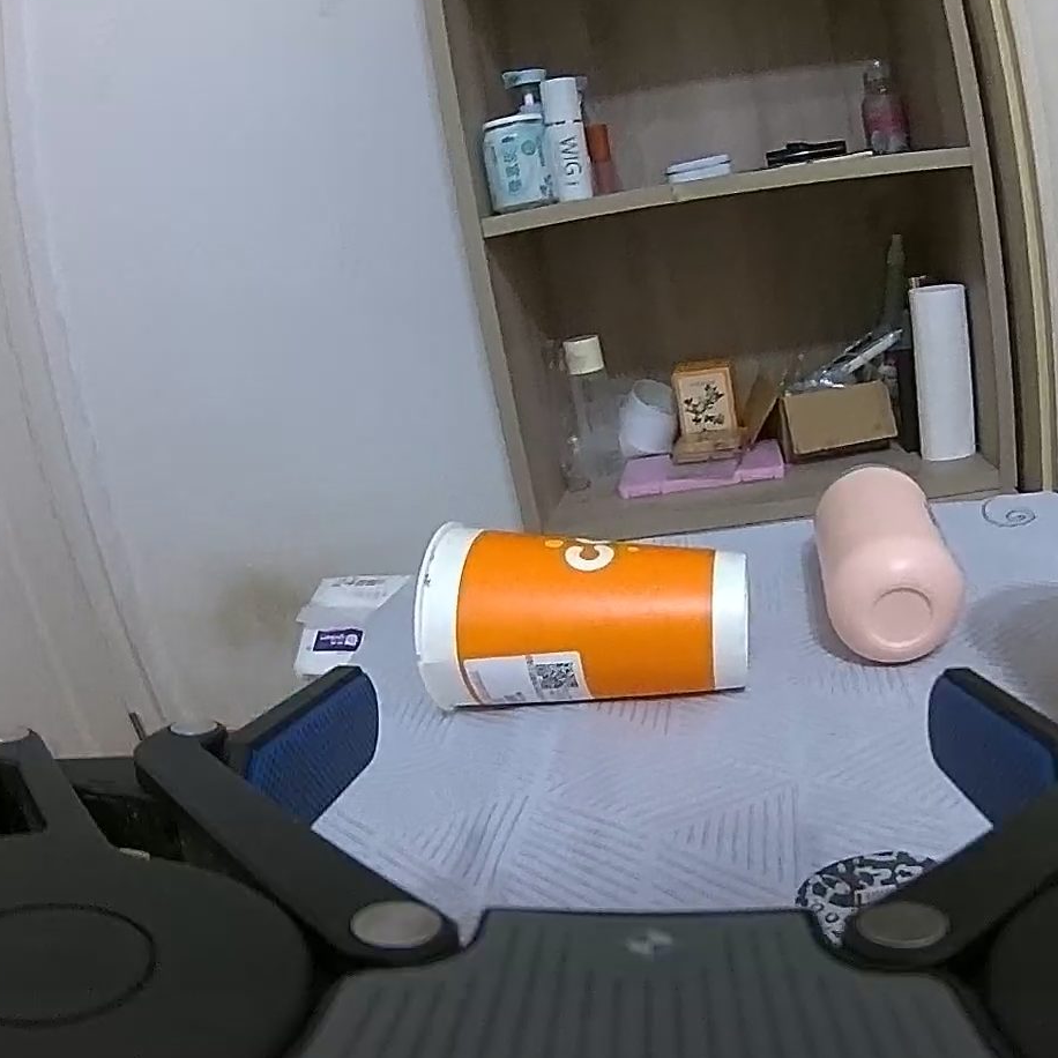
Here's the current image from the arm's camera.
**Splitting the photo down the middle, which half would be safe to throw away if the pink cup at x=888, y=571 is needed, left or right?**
left

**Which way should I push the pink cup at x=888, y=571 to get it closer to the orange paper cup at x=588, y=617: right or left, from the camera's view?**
left

